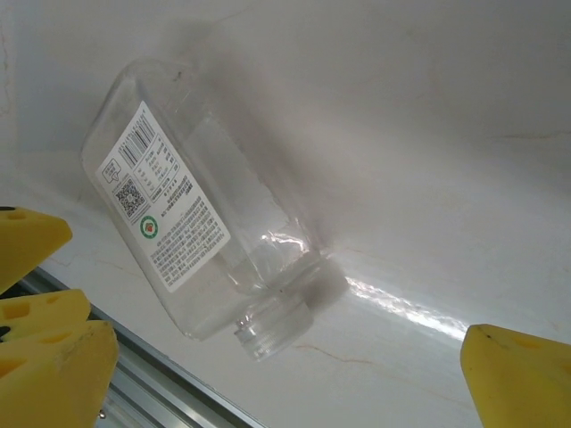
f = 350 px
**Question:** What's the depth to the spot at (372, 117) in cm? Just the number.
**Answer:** 17.0

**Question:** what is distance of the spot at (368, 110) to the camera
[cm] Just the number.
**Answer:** 17.0

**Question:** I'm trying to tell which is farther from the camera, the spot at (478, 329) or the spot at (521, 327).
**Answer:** spot at (521, 327)

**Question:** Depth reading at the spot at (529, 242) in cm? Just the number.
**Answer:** 14.6

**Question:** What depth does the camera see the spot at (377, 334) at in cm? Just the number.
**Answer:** 18.7

